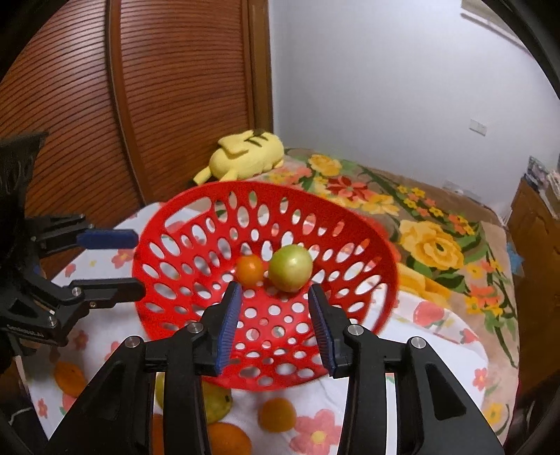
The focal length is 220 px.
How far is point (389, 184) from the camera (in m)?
0.99
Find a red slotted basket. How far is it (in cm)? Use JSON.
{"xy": [172, 302], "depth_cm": 18.6}
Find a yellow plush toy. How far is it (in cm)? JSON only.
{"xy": [244, 155], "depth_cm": 90.1}
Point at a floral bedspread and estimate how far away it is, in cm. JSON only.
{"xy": [450, 251], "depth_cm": 62.7}
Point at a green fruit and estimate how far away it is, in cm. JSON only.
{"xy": [290, 266], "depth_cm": 23.2}
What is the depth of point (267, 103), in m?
1.83
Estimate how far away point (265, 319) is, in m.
0.23
